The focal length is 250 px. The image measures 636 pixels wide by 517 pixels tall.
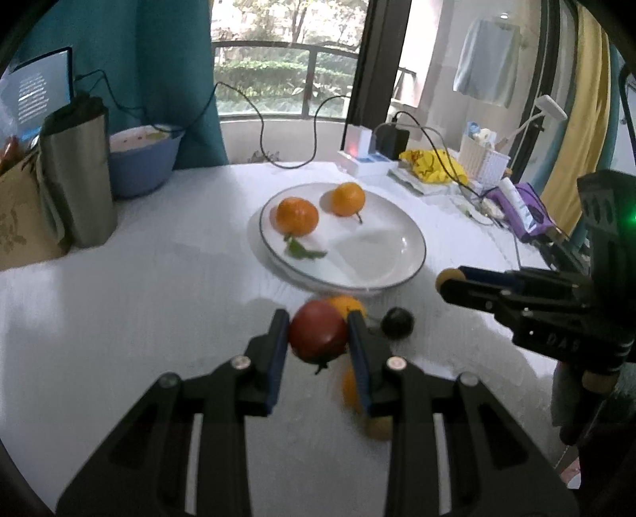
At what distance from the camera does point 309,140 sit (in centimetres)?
175.5

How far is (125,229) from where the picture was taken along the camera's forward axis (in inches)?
9.03

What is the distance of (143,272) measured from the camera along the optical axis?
7.63 inches

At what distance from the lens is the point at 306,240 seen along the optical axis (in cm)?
25.9

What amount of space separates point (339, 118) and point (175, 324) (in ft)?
6.897

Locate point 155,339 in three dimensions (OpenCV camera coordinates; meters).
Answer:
(-0.126, 0.065, 0.151)

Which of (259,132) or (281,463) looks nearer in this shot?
(281,463)

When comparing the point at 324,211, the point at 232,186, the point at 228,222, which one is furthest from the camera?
the point at 232,186

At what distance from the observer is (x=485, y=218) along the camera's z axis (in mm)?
381

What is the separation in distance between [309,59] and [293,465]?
2096 mm

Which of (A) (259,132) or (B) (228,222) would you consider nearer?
(B) (228,222)

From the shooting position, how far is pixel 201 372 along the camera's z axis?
0.144m

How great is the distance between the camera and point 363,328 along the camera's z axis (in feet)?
0.337

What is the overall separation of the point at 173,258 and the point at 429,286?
26.7 centimetres

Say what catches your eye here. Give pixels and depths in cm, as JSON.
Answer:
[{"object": "dark fruit", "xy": [397, 323], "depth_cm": 18.1}, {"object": "red tomato", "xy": [317, 336], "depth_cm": 10.4}, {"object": "white plate", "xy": [401, 262], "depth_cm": 24.9}]

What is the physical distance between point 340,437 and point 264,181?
344mm

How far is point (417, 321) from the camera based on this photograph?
0.678ft

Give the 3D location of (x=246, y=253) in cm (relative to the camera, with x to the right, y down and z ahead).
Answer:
(-7.0, -0.3, 23.8)
